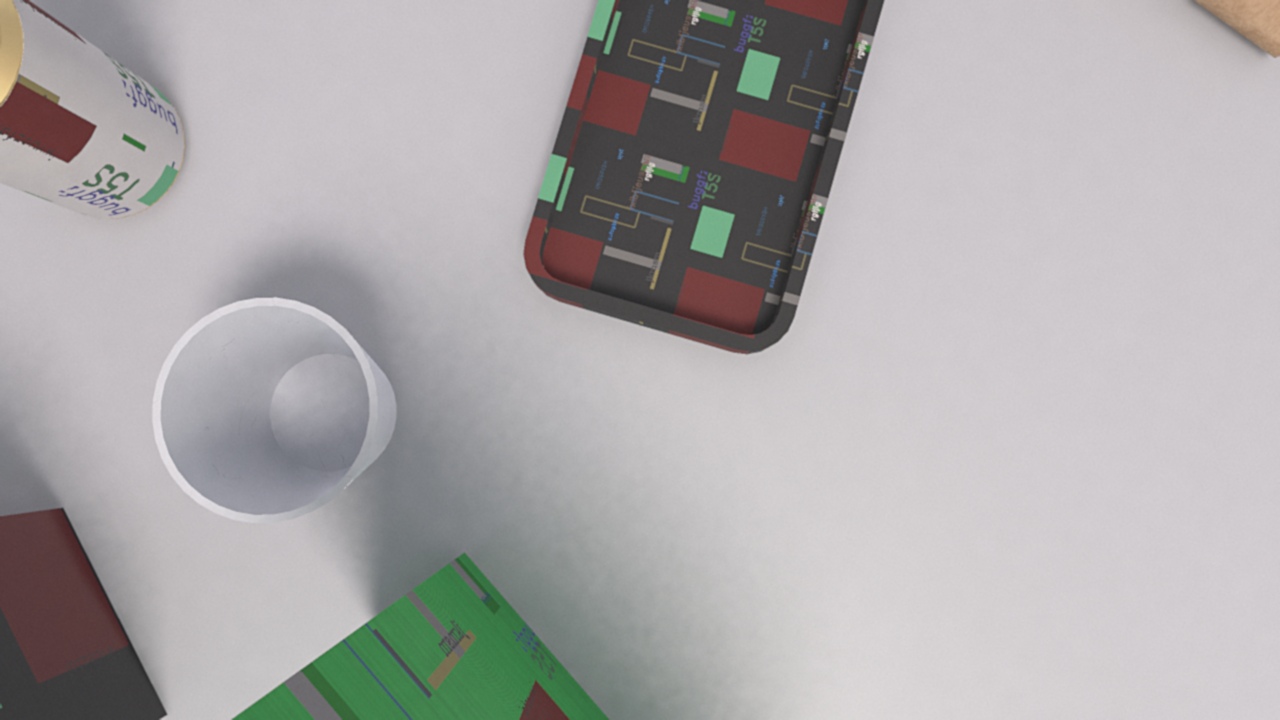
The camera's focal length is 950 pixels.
Pixel (82, 106) or the cup near (269, 410): which one is farther away from the camera? Reply in plain English.
The cup near (269, 410), I'd say.

What is the direct line distance between pixel (450, 178) and the cup near (269, 410)? Reply in plain English.
That's roughly 13.1 cm.

Can you tell how far pixel (966, 398) is from the camera? Reply in plain English.
The camera is 42.7 cm from pixel (966, 398).

